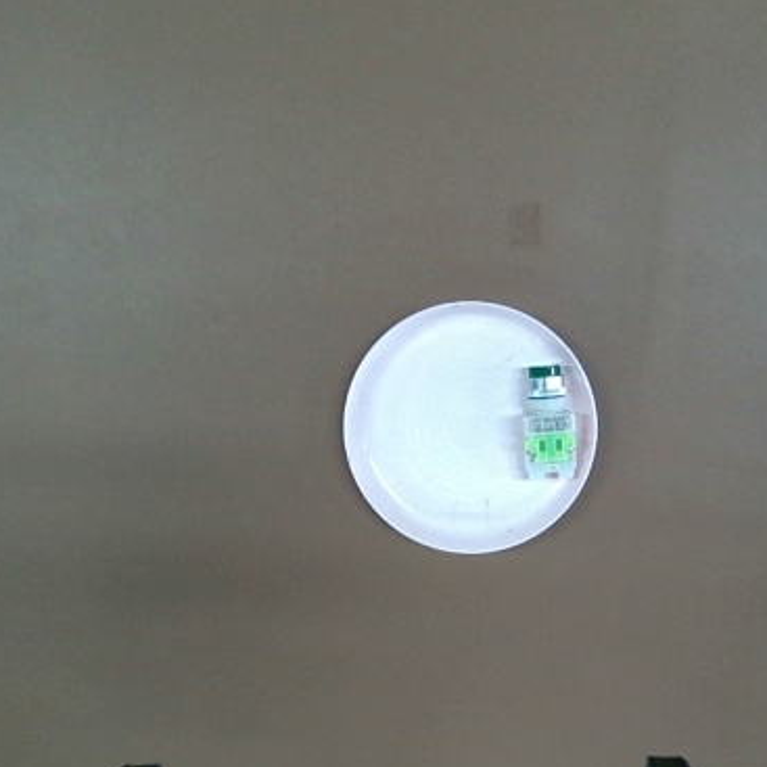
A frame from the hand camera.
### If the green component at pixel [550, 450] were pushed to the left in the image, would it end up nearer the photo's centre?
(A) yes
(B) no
(A) yes

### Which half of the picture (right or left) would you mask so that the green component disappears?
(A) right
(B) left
(A) right

